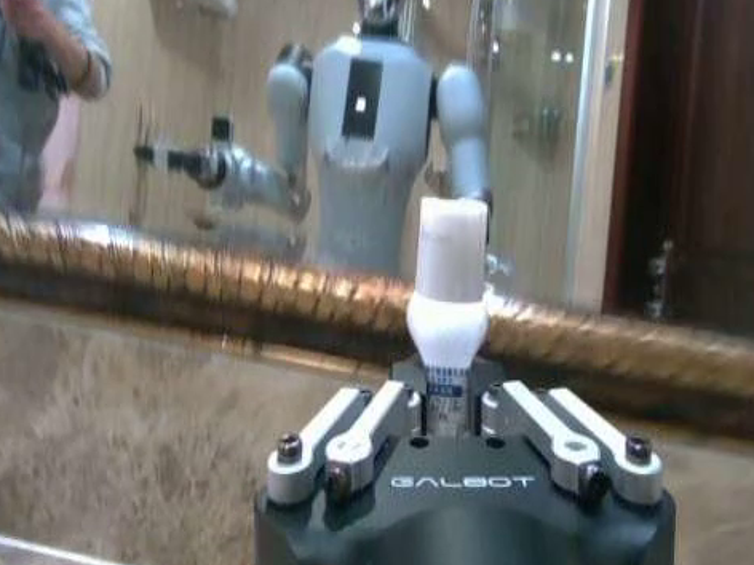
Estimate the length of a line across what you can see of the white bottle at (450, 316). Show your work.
Physical size ≈ 3.1 cm
Edge pixels: (408, 316), (486, 316)
Size in the image = 486 − 408 = 78 px
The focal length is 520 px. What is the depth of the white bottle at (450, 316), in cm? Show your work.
Distance = focal length × physical size ÷ size in the image = 520 × 3.1 ÷ 78 = 20.7 cm
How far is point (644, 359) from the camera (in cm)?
32.8
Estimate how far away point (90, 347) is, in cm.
37.7
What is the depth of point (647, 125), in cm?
145.1
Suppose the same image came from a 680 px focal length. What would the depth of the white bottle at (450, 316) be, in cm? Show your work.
Distance = focal length × physical size ÷ size in the image = 680 × 3.1 ÷ 78 = 27.0 cm
